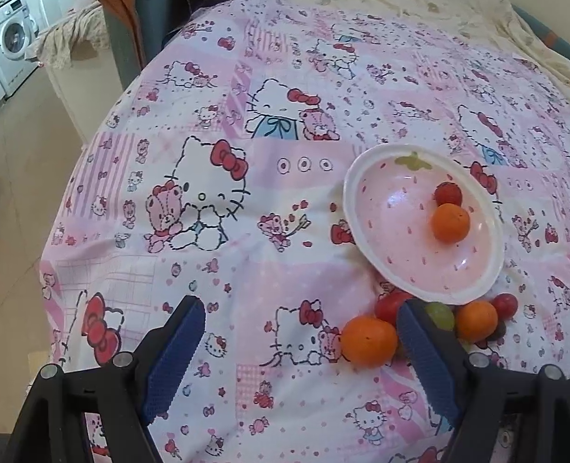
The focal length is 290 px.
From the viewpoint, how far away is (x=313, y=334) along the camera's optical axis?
21.7 centimetres

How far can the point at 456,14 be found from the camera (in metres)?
0.776

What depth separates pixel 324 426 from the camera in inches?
6.73

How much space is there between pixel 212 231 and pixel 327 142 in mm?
160

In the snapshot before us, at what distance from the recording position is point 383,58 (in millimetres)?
451

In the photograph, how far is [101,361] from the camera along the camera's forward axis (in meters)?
0.162

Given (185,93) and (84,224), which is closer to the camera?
(84,224)

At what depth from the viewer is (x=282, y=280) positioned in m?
0.228

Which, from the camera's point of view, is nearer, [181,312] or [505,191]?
[181,312]

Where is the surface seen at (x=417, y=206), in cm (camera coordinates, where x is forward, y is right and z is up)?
(30.2, 15.1, 2.8)

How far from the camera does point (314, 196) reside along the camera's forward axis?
0.284 meters

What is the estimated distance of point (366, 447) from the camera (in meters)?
0.151

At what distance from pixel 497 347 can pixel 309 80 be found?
0.418 m

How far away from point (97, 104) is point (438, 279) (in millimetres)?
900

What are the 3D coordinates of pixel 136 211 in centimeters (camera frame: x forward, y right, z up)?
(25.3, -14.5, 1.9)

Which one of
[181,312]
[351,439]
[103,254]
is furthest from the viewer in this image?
[103,254]

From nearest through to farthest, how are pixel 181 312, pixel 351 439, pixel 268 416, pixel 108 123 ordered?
pixel 181 312
pixel 351 439
pixel 268 416
pixel 108 123

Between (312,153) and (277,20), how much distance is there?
0.410 meters

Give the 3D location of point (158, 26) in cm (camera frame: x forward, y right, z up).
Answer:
(36.0, -22.1, 34.4)

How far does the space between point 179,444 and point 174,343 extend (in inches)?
5.59

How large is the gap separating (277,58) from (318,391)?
44.9cm

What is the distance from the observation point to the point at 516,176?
318mm

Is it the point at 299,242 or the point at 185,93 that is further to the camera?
the point at 185,93
